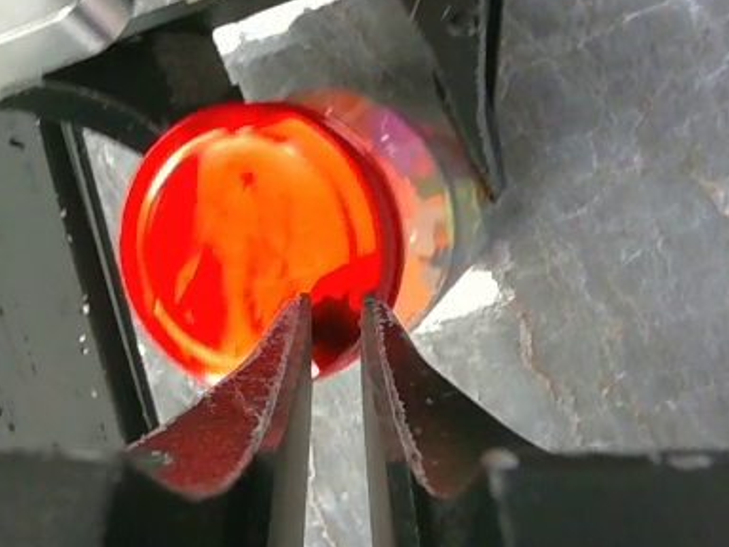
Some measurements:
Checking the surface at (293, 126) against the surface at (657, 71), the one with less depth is the surface at (293, 126).
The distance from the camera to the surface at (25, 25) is 10.7 cm.
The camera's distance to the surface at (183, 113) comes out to 21.5 cm.
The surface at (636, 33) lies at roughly 24.9 cm from the camera.
